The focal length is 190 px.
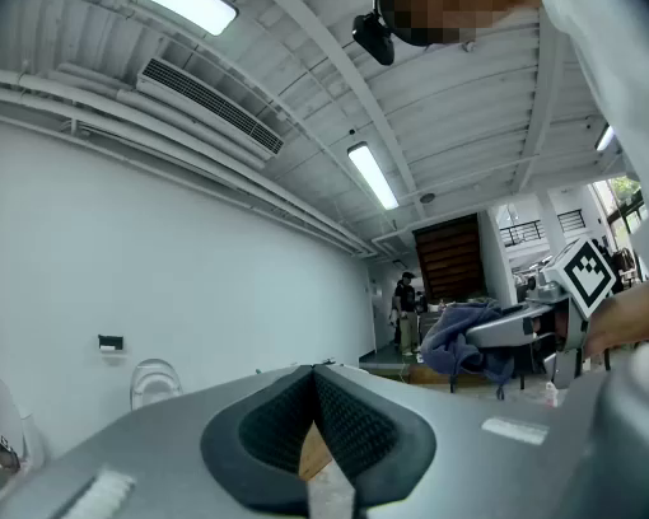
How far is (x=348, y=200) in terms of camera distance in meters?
2.833

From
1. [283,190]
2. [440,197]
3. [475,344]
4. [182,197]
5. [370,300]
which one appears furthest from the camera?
[370,300]

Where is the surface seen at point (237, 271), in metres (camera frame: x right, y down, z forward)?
(-0.889, 0.118, 1.846)

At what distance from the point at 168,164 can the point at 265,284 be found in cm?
157.9

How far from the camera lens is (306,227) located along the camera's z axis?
280.6 cm

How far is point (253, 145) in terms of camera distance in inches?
59.44

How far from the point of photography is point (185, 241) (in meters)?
1.458

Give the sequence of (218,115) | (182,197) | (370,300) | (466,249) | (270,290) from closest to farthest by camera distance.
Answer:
1. (218,115)
2. (182,197)
3. (270,290)
4. (466,249)
5. (370,300)

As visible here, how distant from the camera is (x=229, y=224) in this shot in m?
1.891

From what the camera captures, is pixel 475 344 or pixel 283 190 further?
pixel 283 190

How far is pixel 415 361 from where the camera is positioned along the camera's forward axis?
9.548ft

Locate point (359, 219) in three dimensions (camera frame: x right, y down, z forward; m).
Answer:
(0.634, -0.729, 3.431)

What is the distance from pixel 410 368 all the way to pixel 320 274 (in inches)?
85.93

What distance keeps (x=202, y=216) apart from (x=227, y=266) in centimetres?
54.4

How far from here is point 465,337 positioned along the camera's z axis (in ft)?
0.586

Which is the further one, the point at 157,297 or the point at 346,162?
the point at 346,162

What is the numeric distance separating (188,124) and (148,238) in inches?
37.21

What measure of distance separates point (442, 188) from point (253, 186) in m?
2.733

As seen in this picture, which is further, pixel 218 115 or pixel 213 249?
pixel 213 249

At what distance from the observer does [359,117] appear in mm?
1544

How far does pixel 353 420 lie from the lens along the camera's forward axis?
0.062m

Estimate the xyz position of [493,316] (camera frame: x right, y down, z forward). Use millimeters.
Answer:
(199, 63, 180)

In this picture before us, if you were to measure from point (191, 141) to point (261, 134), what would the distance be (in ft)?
1.844
